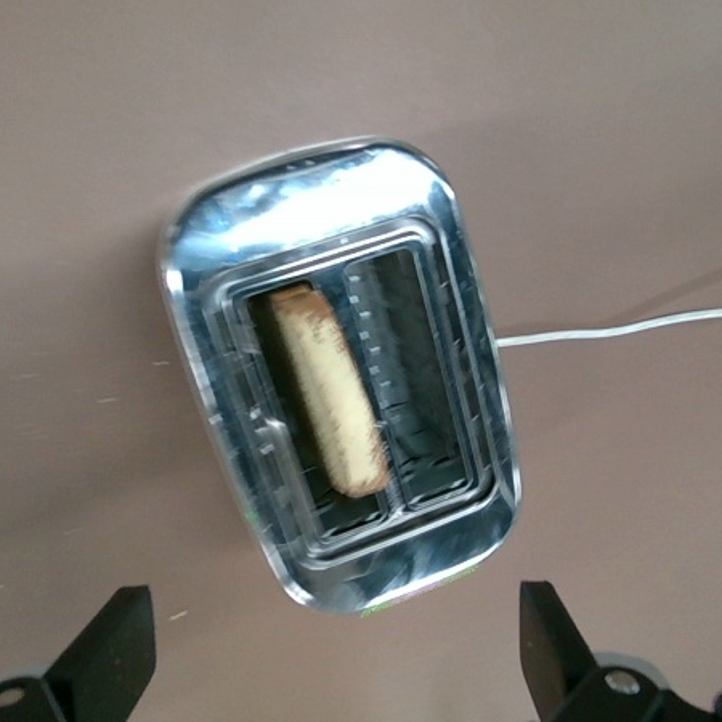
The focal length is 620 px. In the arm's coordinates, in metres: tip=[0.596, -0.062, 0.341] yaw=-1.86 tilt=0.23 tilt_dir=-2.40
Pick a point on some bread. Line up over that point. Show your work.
Bread: pixel (328, 392)
Going straight down, the gripper lands at: (292, 413)
Offset right in the picture ≈ 0.017 m
Offset up in the picture ≈ 0.014 m
Picture right, in the arm's axes = (cos(yaw), sin(yaw)) = (cos(-1.86), sin(-1.86)) = (-0.285, -0.958)
Picture up, in the arm's axes = (-sin(yaw), cos(yaw)) = (0.958, -0.285)
Move = offset right × picture right + offset up × picture up = 0.017 × (-0.285, -0.958) + 0.014 × (0.958, -0.285) = (0.009, -0.020) m
New position = tip + move = (0.596, -0.062) + (0.009, -0.020) = (0.605, -0.082) m
Distance to move = √(0.009² + (-0.020)²) = 0.022 m
Already lined up (within 0.02 m)? 0.022 ≥ 0.02, so no
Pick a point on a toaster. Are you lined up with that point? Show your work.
Toaster: pixel (328, 183)
Going straight down, the gripper lands at: (292, 413)
Offset right in the picture ≈ 0.020 m
Offset up in the picture ≈ 0.114 m
Picture right, in the arm's axes = (cos(yaw), sin(yaw)) = (cos(-1.86), sin(-1.86)) = (-0.285, -0.958)
Picture up, in the arm's axes = (-sin(yaw), cos(yaw)) = (0.958, -0.285)
Move = offset right × picture right + offset up × picture up = 0.020 × (-0.285, -0.958) + 0.114 × (0.958, -0.285) = (0.104, -0.052) m
New position = tip + move = (0.596, -0.062) + (0.104, -0.052) = (0.700, -0.114) m
Distance to move = √(0.104² + (-0.052)²) = 0.116 m
Lined up (within 0.02 m)? 0.116 ≥ 0.02, so no
